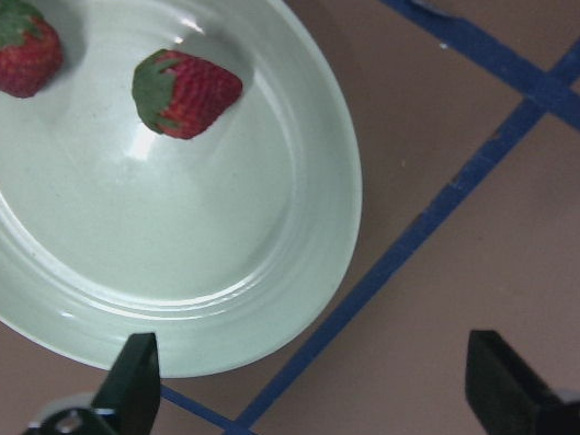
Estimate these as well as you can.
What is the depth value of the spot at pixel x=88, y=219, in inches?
Around 9.0 in.
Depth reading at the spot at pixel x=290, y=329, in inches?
The spot at pixel x=290, y=329 sits about 8.7 in away.
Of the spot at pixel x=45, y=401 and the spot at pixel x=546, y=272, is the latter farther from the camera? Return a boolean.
false
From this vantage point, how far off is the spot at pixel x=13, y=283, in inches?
I'd say 9.6 in.
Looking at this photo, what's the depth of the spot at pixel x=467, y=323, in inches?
It's 9.3 in away.
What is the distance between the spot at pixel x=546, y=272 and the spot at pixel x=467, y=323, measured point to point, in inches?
It comes to 1.6 in.
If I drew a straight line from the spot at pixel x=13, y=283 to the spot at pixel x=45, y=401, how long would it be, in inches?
The distance is about 4.3 in.
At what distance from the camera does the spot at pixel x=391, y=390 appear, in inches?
Close to 10.4 in.
